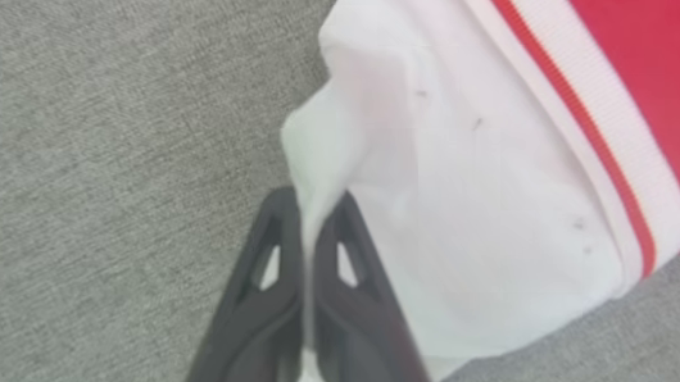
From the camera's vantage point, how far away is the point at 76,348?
0.16m

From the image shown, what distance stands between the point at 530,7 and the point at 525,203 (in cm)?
4.5

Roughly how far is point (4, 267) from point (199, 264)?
0.05m

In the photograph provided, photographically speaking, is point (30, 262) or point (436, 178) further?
point (30, 262)

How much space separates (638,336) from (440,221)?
0.247 ft

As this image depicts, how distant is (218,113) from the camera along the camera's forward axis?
0.534ft

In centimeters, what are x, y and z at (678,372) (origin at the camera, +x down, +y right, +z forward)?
(5.0, 9.4, 17.6)

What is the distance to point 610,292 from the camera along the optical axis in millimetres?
147

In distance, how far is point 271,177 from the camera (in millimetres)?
163

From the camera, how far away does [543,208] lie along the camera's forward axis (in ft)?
0.47

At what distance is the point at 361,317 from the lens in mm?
78

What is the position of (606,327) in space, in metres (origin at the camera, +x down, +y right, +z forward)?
(0.037, 0.072, 0.173)

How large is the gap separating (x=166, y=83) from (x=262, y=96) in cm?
2.5

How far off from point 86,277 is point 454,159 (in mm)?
98

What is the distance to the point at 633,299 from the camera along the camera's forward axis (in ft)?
0.57

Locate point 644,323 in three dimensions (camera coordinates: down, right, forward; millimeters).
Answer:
(36, 83, 174)

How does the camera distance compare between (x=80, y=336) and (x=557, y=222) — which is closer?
(x=557, y=222)

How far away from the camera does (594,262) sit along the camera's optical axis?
0.473 ft

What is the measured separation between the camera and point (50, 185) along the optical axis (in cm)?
16.1

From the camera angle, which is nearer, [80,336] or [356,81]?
[356,81]

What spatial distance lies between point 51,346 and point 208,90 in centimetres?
7.8
